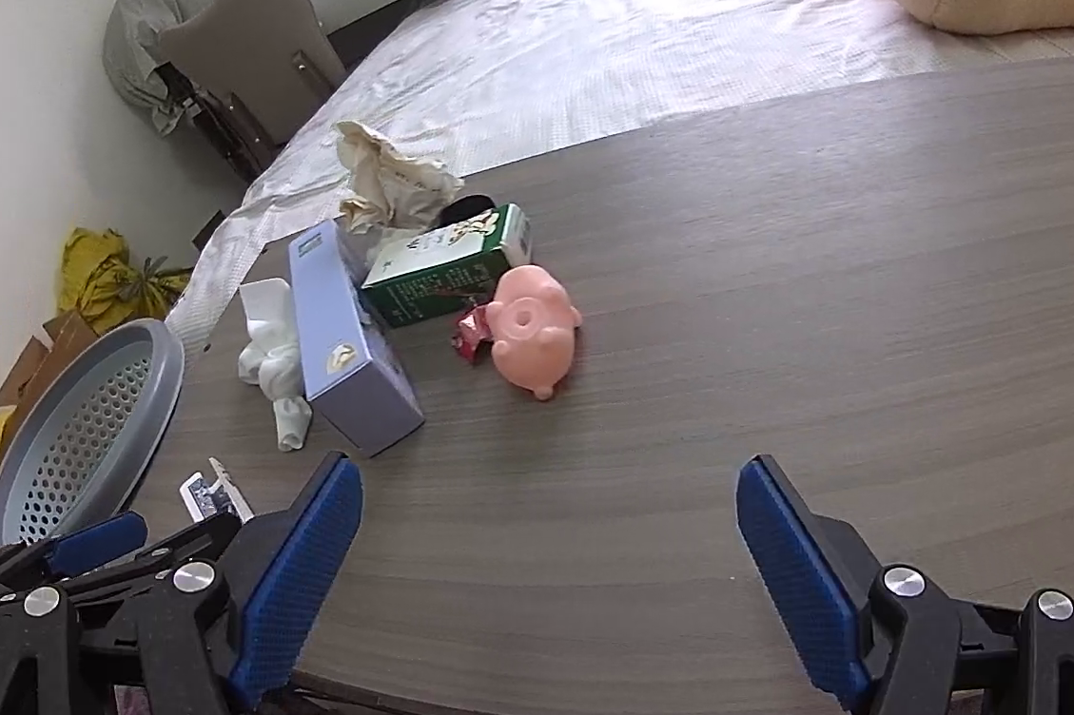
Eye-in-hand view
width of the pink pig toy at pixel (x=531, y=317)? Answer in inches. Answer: Something like 1.5 in.
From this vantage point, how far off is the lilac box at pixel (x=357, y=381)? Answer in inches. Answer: Approximately 8.6 in.
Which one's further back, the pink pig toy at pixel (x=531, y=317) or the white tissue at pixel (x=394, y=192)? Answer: Farther: the white tissue
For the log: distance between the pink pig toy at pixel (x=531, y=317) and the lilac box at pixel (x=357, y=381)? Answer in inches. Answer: My estimate is 2.9 in.
